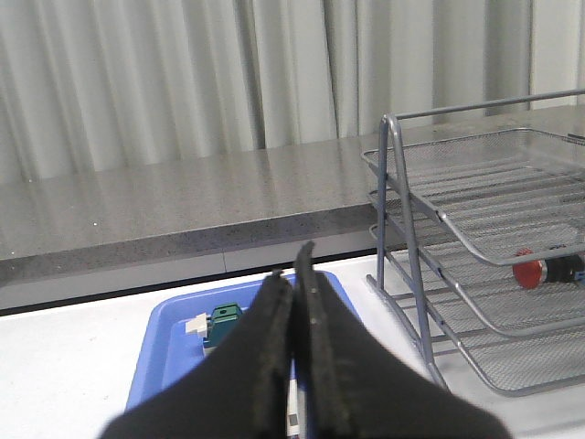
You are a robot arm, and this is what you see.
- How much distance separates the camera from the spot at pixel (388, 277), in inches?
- roughly 26.4 inches
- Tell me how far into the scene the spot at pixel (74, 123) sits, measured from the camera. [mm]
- roughly 1236 millimeters
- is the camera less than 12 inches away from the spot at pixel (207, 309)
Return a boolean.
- false
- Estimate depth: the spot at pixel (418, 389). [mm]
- roughly 69 millimeters
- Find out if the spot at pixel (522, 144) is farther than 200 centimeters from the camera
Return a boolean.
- false
